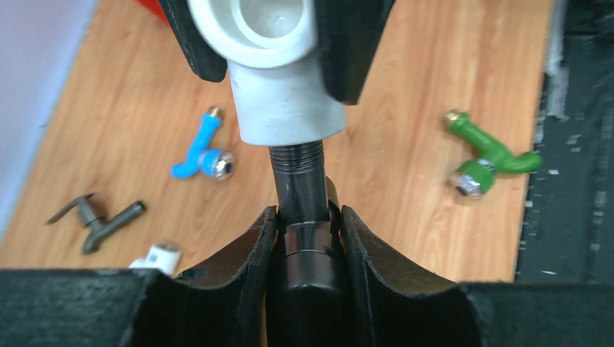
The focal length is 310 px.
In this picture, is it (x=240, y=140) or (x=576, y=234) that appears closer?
(x=576, y=234)

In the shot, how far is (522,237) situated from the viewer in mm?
328

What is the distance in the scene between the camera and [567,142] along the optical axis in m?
0.335

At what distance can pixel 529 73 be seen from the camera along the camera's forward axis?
0.362 m

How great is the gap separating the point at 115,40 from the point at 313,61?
58.5 cm

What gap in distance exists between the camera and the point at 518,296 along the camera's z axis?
0.111ft

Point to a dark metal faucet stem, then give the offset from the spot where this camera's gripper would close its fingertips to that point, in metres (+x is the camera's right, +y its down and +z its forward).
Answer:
(300, 181), offset (-0.003, -0.016, -0.037)

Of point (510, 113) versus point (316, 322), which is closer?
point (316, 322)

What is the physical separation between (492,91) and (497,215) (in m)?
0.147

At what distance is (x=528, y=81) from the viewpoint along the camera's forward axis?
361 millimetres

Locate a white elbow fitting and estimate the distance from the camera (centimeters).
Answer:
(279, 79), 9.0 centimeters

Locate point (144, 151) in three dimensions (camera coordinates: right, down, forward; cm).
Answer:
(-24.9, -3.7, 46.1)

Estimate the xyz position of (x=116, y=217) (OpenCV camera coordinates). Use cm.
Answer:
(-27.1, 5.6, 42.8)

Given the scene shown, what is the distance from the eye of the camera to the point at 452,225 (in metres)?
0.346

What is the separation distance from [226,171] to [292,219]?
0.299 meters

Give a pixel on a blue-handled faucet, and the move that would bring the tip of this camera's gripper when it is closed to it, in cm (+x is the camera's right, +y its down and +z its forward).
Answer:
[202,148], offset (-14.6, -5.5, 26.8)

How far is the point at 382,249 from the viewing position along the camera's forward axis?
0.303 feet

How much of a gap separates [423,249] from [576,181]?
6.84 inches

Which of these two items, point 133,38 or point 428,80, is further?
point 133,38

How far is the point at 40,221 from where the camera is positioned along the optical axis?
47.8cm
